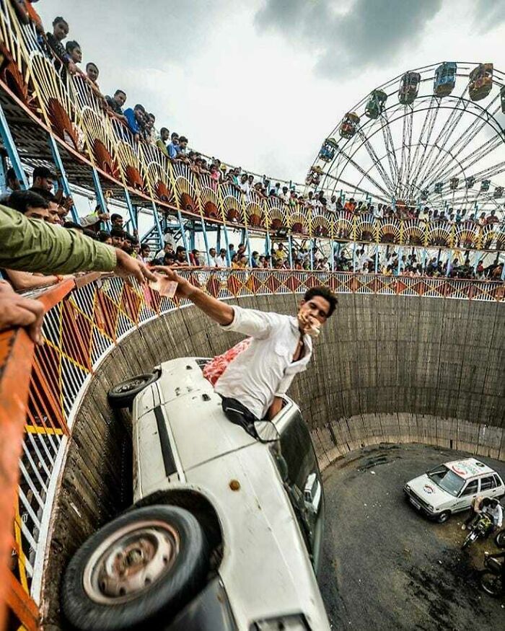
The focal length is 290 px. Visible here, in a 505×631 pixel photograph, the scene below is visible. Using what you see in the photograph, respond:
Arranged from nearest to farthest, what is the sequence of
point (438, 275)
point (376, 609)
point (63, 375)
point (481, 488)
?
point (63, 375) → point (376, 609) → point (481, 488) → point (438, 275)

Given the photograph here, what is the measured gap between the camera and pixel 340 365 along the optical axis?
14.1 metres

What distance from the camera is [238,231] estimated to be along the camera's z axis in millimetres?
17594

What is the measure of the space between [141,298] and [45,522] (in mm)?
4952

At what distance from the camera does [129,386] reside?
4.28m

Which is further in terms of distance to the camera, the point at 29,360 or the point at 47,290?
the point at 47,290

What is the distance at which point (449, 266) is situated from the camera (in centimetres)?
2191

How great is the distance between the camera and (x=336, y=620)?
231 inches

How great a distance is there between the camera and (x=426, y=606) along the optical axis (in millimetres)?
6438

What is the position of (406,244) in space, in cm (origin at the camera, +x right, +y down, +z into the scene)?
(1218, -565, 2302)

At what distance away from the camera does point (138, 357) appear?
18.7 ft

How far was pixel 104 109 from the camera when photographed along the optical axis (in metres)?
7.93

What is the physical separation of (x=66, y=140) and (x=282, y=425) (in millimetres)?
7732

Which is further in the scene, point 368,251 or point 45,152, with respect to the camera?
point 368,251

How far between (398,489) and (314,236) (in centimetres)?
1559

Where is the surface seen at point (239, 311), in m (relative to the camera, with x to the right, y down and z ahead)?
(-0.10, -0.03, 2.32)

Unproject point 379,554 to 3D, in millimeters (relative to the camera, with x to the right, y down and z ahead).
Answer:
(3301, 6245, 7590)

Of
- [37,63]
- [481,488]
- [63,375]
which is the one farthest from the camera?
[481,488]

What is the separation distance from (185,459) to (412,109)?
1322 inches

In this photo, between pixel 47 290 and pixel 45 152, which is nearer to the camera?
pixel 47 290

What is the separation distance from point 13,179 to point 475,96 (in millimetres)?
31577

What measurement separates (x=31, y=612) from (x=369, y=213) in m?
26.4

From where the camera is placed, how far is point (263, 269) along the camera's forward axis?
40.2 ft
